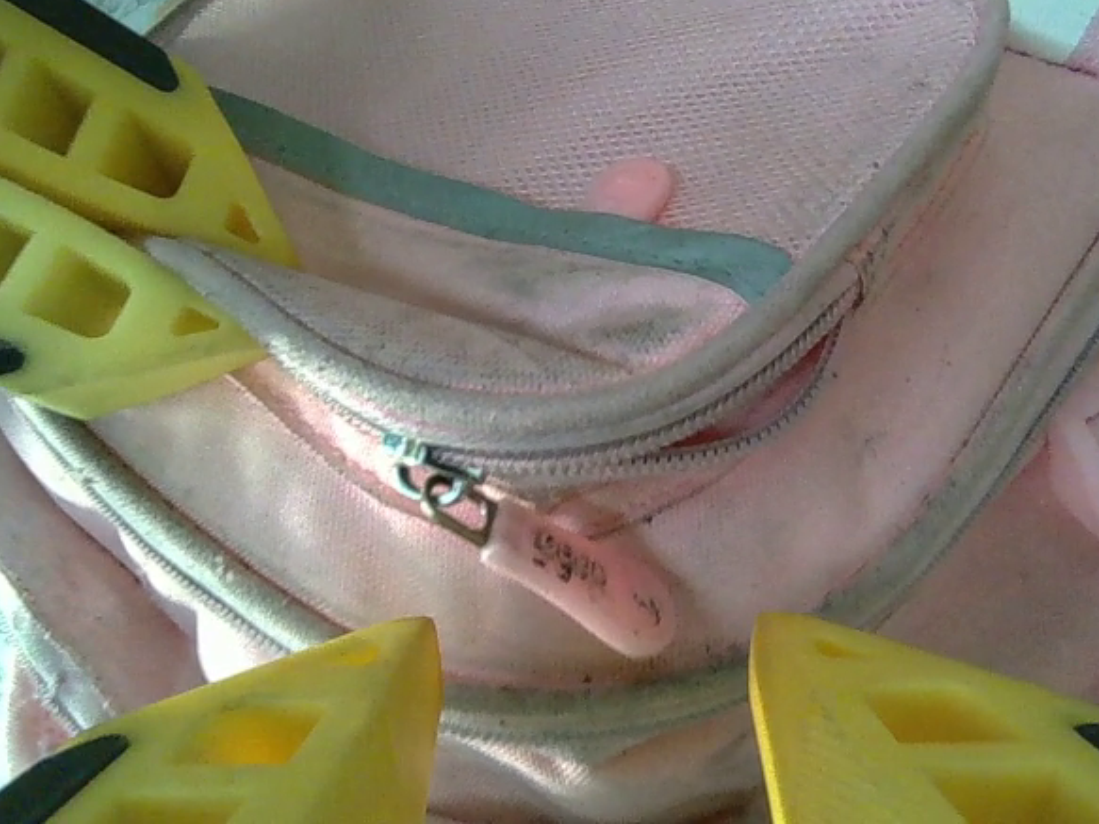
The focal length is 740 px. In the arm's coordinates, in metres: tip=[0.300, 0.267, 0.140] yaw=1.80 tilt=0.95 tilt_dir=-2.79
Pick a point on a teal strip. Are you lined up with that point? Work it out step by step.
Teal strip: pixel (745, 266)
Going straight down, the gripper lands at: (602, 657)
Gap right in the image ≈ 0.024 m
Gap up in the image ≈ 0.047 m
Image right, in the arm's axes = (cos(yaw), sin(yaw)) = (cos(1.80), sin(1.80)) = (-0.227, 0.974)
Image up, in the arm's axes = (-sin(yaw), cos(yaw)) = (-0.974, -0.227)
Move = gap right × image right + gap up × image up = 0.024 × (-0.227, 0.974) + 0.047 × (-0.974, -0.227) = (-0.051, 0.013) m
Target = tip + move = (0.300, 0.267) + (-0.051, 0.013) = (0.249, 0.280) m
Length of the move = √((-0.051)² + 0.013²) = 0.053 m
Lined up (within 0.02 m)? 0.053 ≥ 0.02, so no
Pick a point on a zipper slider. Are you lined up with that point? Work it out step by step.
Zipper slider: pixel (590, 579)
Going straight down, the gripper lands at: (602, 657)
Gap right in the image ≈ 0.000 m
Gap up in the image ≈ 0.009 m
Image right, in the arm's axes = (cos(yaw), sin(yaw)) = (cos(1.80), sin(1.80)) = (-0.227, 0.974)
Image up, in the arm's axes = (-sin(yaw), cos(yaw)) = (-0.974, -0.227)
Move = gap right × image right + gap up × image up = 0.000 × (-0.227, 0.974) + 0.009 × (-0.974, -0.227) = (-0.009, -0.002) m
Target = tip + move = (0.300, 0.267) + (-0.009, -0.002) = (0.291, 0.265) m
Length of the move = √((-0.009)² + (-0.002)²) = 0.009 m
Lined up (within 0.02 m)? 0.009 < 0.02, so yes
